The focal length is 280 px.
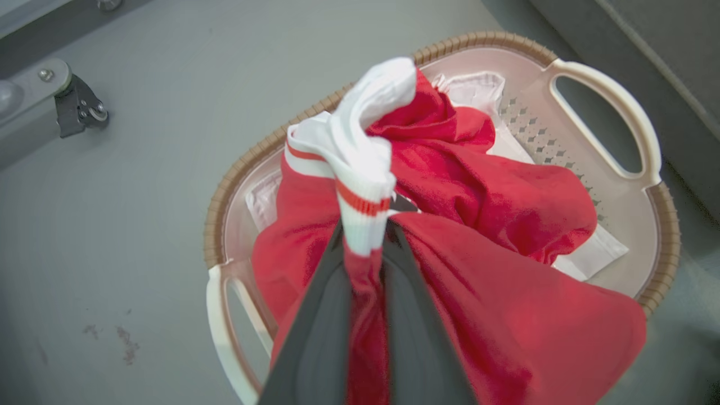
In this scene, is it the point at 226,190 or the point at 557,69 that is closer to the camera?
the point at 226,190

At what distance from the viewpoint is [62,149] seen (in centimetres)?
33.8

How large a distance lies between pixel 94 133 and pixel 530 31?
61.7cm

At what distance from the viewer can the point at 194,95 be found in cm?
35.7

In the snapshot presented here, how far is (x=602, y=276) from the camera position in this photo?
0.209 m

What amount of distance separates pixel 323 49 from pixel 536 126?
283mm

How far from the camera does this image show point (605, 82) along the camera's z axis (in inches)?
7.22

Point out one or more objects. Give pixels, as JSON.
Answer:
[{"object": "clothing", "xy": [494, 197]}]

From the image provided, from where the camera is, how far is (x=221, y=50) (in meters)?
0.373

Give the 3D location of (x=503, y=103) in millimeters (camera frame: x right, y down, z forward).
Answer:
(132, -82, 254)

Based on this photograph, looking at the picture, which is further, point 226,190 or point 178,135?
point 178,135

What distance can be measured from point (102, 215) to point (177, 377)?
0.704ft

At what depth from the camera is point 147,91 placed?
357 millimetres

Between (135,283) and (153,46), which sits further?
(153,46)

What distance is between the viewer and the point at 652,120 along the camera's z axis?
0.977 feet

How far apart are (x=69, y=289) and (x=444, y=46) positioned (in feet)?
1.575

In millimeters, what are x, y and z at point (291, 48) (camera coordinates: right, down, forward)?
(-97, -199, 374)

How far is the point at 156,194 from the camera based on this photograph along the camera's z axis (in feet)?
1.076
